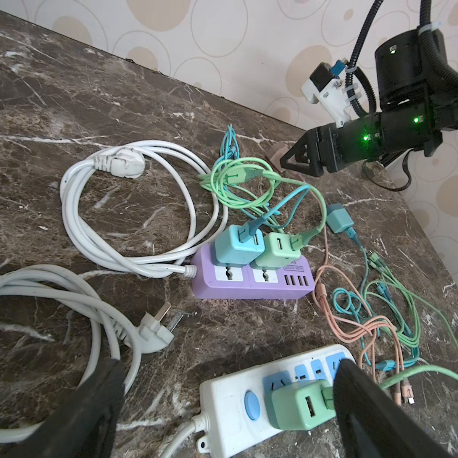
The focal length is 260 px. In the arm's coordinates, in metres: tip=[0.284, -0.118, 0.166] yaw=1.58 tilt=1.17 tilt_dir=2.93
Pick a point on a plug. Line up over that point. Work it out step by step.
Plug: pixel (237, 252)
Spot straight below the gripper: (133, 410)
Error right in the picture ≈ 0.058 m
Error up in the picture ≈ 0.116 m
Picture right, in the arm's axes = (cos(yaw), sin(yaw)) = (cos(1.58), sin(1.58)) = (-0.009, 1.000)
Picture up, in the arm's axes = (-sin(yaw), cos(yaw)) = (-1.000, -0.009)
Move = error right × picture right + error up × picture up = 0.058 × (-0.009, 1.000) + 0.116 × (-1.000, -0.009) = (-0.117, 0.057) m
New position = tip + move = (0.284, -0.118) + (-0.117, 0.057) = (0.167, -0.061) m
Length of the move = √((-0.117)² + 0.057²) = 0.130 m
Lined up already (within 0.02 m)? 0.130 ≥ 0.02, so no
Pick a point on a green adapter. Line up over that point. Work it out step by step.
Green adapter: pixel (300, 409)
Spot straight below the gripper: (133, 410)
Error right in the picture ≈ 0.111 m
Error up in the picture ≈ -0.001 m
Picture right, in the arm's axes = (cos(yaw), sin(yaw)) = (cos(1.58), sin(1.58)) = (-0.009, 1.000)
Picture up, in the arm's axes = (-sin(yaw), cos(yaw)) = (-1.000, -0.009)
Move = error right × picture right + error up × picture up = 0.111 × (-0.009, 1.000) + (-0.001) × (-1.000, -0.009) = (0.000, 0.111) m
New position = tip + move = (0.284, -0.118) + (0.000, 0.111) = (0.284, -0.007) m
Length of the move = √(0.000² + 0.111²) = 0.111 m
Lined up already (within 0.02 m)? 0.111 ≥ 0.02, so no
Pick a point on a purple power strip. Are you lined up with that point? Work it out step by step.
Purple power strip: pixel (219, 282)
Spot straight below the gripper: (133, 410)
Error right in the picture ≈ 0.059 m
Error up in the picture ≈ 0.103 m
Picture right, in the arm's axes = (cos(yaw), sin(yaw)) = (cos(1.58), sin(1.58)) = (-0.009, 1.000)
Picture up, in the arm's axes = (-sin(yaw), cos(yaw)) = (-1.000, -0.009)
Move = error right × picture right + error up × picture up = 0.059 × (-0.009, 1.000) + 0.103 × (-1.000, -0.009) = (-0.104, 0.058) m
New position = tip + move = (0.284, -0.118) + (-0.104, 0.058) = (0.180, -0.060) m
Length of the move = √((-0.104)² + 0.058²) = 0.119 m
Lined up (within 0.02 m)? 0.119 ≥ 0.02, so no
